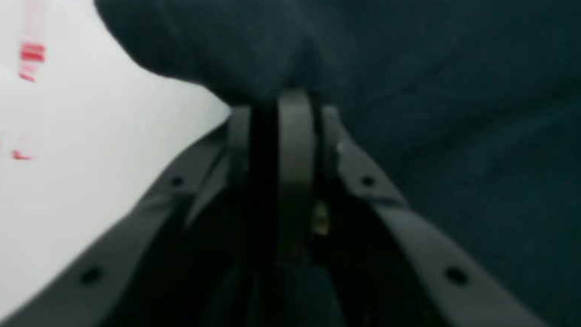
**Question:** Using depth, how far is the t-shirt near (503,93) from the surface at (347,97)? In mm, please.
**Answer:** roughly 53 mm

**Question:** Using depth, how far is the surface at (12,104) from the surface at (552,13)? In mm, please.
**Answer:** roughly 199 mm

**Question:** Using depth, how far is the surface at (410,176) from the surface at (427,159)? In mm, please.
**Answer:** roughly 8 mm

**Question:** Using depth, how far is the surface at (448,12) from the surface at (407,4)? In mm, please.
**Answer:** roughly 15 mm

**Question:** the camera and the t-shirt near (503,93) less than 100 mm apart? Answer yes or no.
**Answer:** no

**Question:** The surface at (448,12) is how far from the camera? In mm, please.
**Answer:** roughly 138 mm

